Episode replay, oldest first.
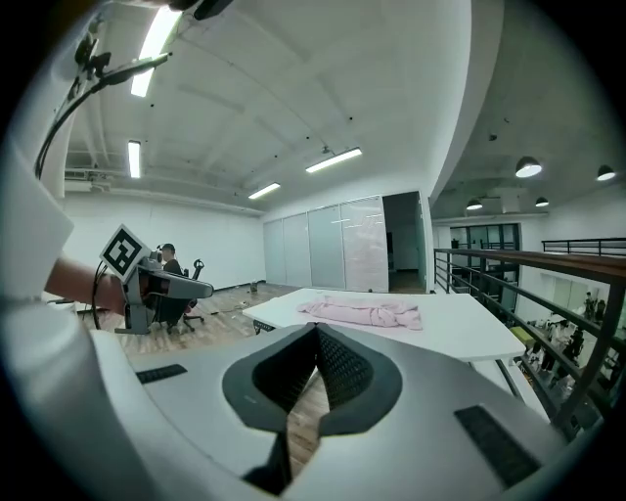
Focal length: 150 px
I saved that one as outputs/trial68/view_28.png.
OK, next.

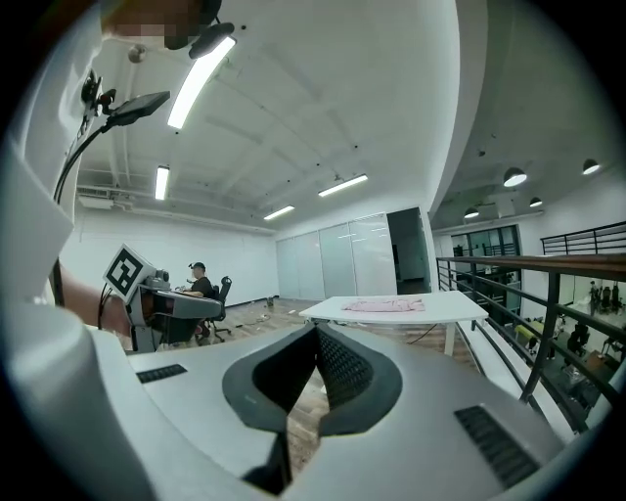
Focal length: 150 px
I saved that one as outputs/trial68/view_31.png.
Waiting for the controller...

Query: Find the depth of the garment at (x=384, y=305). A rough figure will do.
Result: Roughly 3ft.
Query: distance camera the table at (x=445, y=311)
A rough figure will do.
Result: Roughly 2ft.
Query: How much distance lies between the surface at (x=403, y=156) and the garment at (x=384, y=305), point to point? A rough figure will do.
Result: Roughly 12ft.
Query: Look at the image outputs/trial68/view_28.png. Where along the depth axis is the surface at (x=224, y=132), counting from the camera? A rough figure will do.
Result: Roughly 7ft.
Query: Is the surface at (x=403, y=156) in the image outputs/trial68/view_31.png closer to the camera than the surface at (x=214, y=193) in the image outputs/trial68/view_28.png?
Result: Yes.
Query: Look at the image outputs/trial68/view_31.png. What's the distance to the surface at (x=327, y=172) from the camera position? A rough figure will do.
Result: Roughly 11ft.
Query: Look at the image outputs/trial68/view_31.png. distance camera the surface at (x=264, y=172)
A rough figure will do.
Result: Roughly 11ft.
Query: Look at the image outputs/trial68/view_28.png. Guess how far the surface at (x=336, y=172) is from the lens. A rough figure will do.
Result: Roughly 11ft.
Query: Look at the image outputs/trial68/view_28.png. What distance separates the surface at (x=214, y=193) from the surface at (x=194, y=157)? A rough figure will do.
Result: Roughly 4ft.
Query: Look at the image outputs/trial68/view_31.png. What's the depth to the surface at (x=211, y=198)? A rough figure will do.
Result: Roughly 12ft.
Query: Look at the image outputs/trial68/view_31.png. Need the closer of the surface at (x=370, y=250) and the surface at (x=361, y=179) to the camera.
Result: The surface at (x=361, y=179).
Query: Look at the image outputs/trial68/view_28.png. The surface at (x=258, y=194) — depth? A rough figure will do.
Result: Roughly 11ft.
